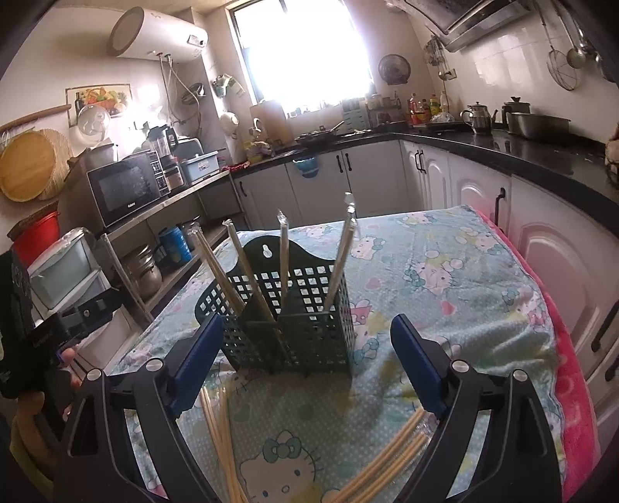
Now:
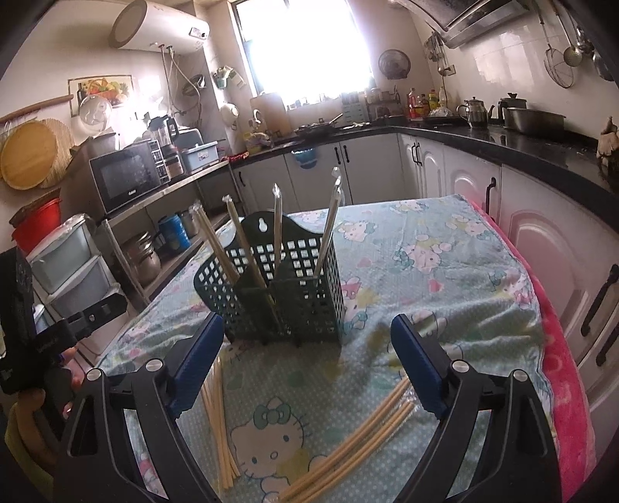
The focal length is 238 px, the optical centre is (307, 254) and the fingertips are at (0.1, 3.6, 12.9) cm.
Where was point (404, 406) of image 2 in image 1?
[418, 439]
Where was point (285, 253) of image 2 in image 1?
[292, 281]
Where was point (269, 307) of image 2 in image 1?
[276, 339]
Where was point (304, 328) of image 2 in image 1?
[314, 361]
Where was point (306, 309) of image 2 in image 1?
[315, 342]
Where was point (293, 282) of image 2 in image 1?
[302, 316]
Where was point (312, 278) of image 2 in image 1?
[323, 313]
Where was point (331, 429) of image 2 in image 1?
[343, 463]
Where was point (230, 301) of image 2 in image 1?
[234, 331]
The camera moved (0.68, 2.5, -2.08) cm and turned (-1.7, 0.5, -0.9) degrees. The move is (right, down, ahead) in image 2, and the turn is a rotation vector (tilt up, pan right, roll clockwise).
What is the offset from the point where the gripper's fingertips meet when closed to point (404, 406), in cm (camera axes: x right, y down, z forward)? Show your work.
Same point in image 1: (418, 439)
Lens distortion: too large to triangulate
Depth by eye ≈ 18.7 cm
Right of the camera ≈ 9.6 cm
Down from the camera ≈ 15.1 cm
From the fingertips = (right, down, depth) − fingertips = (9.6, 15.1, 18.7) − (0.1, 3.6, 12.9) = (9.5, 11.5, 5.8) cm
Between the fingers? no
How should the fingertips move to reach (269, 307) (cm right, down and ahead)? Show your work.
Same point in image 1: (276, 339)
Lens distortion: too large to triangulate
Depth by eye ≈ 27.7 cm
Right of the camera ≈ -4.6 cm
Down from the camera ≈ 6.2 cm
From the fingertips = (right, down, depth) − fingertips = (-4.6, 6.2, 27.7) − (0.1, 3.6, 12.9) = (-4.7, 2.6, 14.8) cm
Between the fingers? no
